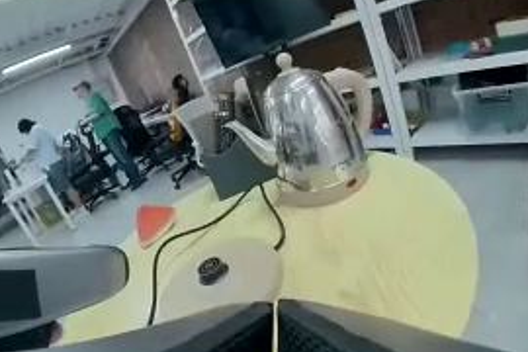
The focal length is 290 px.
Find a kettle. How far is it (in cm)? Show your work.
Pixel: (317, 155)
Endpoints: (265, 95), (366, 172)
Size in the image = √((366 - 265)² + (172 - 95)²) = 127 px
Actual size ≈ 19.3 cm
Depth = focal length × actual size / size in the image = 290 × 19.3 / 127 = 44.1 cm
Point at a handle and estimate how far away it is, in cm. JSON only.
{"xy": [341, 79], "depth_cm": 47.1}
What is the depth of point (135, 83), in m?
5.68
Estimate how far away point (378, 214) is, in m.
0.37
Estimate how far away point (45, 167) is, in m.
3.24
